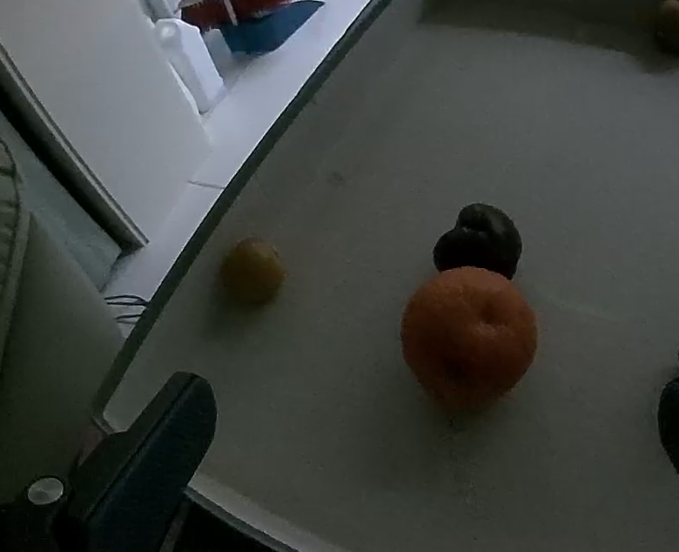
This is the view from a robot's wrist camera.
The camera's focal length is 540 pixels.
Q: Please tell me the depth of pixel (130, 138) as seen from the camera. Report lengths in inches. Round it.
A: 36 inches
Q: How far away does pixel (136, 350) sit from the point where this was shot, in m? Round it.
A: 0.17 meters
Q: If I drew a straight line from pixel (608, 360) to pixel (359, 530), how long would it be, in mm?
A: 96 millimeters
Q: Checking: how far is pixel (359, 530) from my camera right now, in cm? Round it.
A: 15 centimeters
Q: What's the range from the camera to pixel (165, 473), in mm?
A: 89 millimeters
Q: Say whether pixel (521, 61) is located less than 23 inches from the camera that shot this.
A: yes
